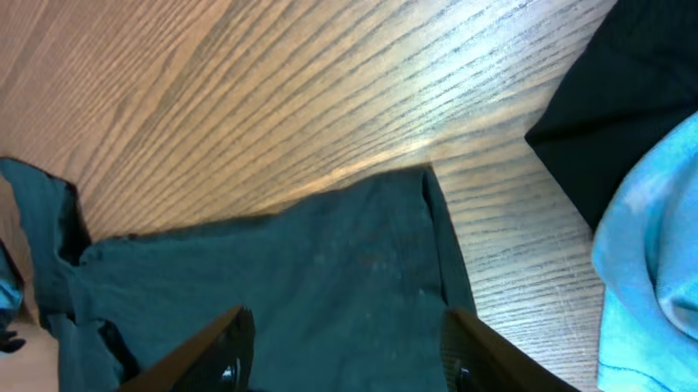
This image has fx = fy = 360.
1. Toward which side of the image, left or right, must the cloth at (x=646, y=240) move to be horizontally centred?
Options: left | right
left
2. Along the horizontal axis, is the black garment at (x=626, y=96) right of the end effector?
Options: No | Yes
Yes
3. In this photo, which way must the black garment at (x=626, y=96) travel vertically to reach the cloth at (x=646, y=240): up or down?
Options: up | down
down
